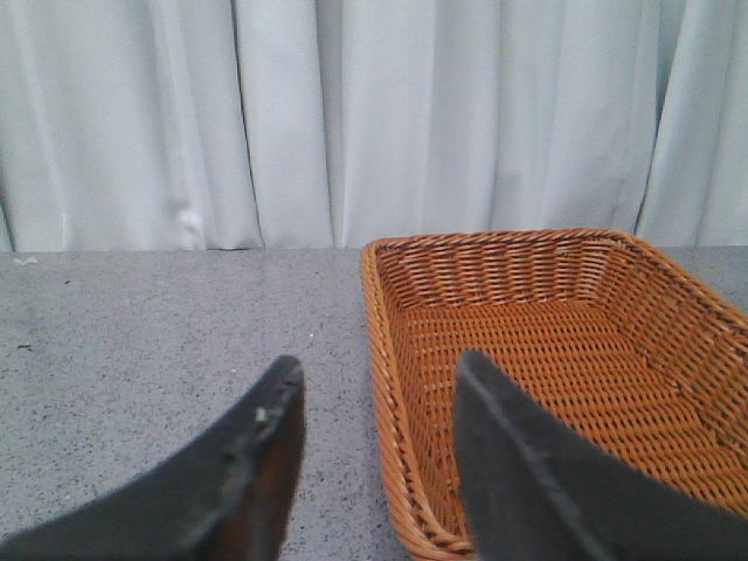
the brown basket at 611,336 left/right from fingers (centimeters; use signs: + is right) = 19.2
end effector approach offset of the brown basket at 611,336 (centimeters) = 30.8
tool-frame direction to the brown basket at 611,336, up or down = down
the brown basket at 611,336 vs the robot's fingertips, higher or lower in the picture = higher
